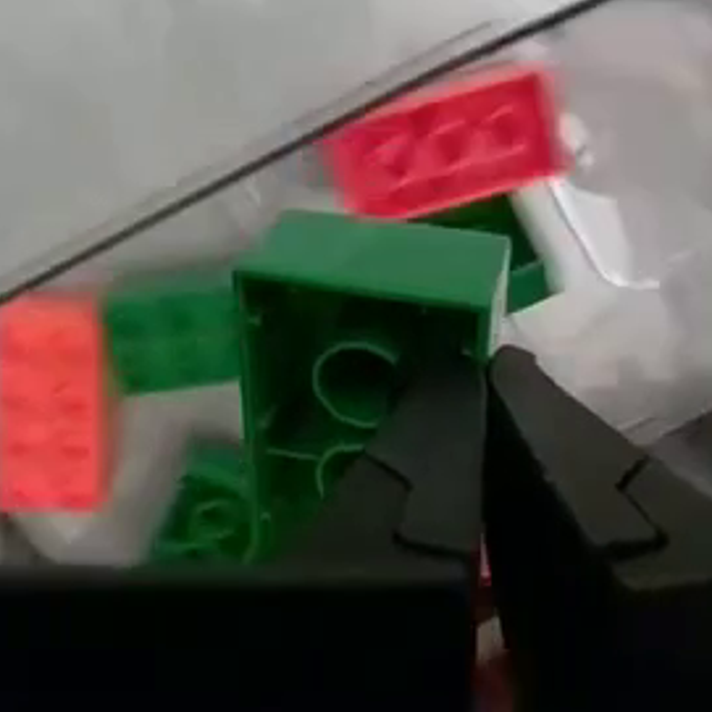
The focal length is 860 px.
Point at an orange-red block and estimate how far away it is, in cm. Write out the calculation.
Location: (53, 432)
Edge pixels: (49, 297), (53, 510)
Size in the image = sqrt((53 - 49)**2 + (510 - 297)**2) = 213 px
True size ~ 6.6 cm
Distance from the camera = focal length * true size / size in the image = 860 * 6.6 / 213 = 26.6 cm
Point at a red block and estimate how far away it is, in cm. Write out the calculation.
Location: (455, 143)
Edge pixels: (337, 184), (556, 110)
Size in the image = sqrt((556 - 337)**2 + (184 - 110)**2) = 231 px
True size ~ 6.6 cm
Distance from the camera = focal length * true size / size in the image = 860 * 6.6 / 231 = 24.6 cm
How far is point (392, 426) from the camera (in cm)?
7.9
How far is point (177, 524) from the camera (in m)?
0.276
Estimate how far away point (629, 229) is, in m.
0.285
